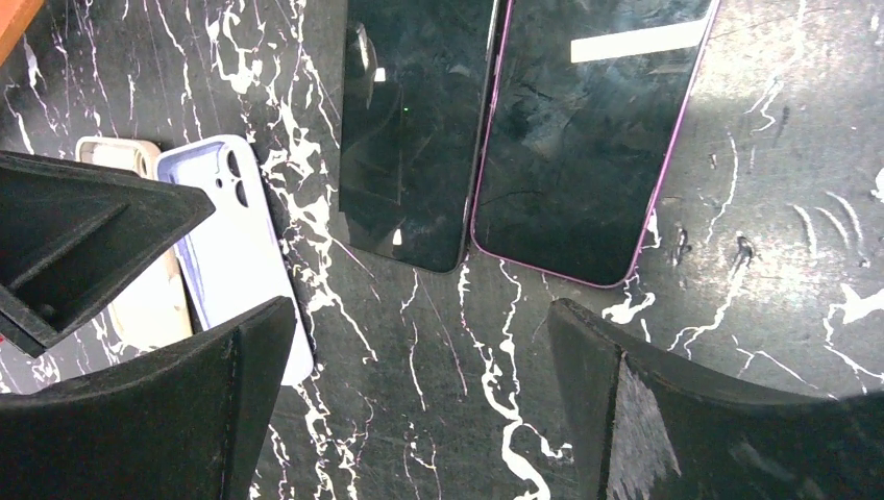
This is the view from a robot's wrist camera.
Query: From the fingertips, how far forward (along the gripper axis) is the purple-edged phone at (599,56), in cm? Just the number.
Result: 7.8
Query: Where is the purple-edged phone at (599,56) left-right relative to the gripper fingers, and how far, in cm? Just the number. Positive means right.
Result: +6.6
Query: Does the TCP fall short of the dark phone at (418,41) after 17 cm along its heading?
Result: no
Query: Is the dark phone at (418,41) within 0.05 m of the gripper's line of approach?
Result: yes
